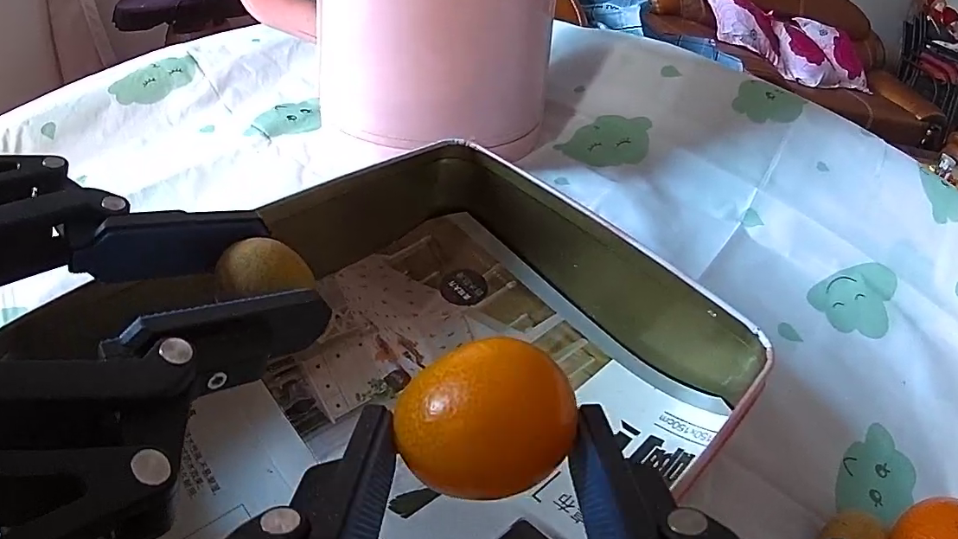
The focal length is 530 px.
**Question:** Looking from the camera, should the label 'the orange at 486,416 is on the right of the kiwi' be rejected?
**Answer:** No.

**Question:** Suppose the orange at 486,416 is dragged straight away from the kiwi. Which way does it move in the camera's view, right or left?
**Answer:** Right.

**Question:** Suppose the image is a map with north at the bottom. Is the kiwi north of the orange at 486,416?
**Answer:** No.

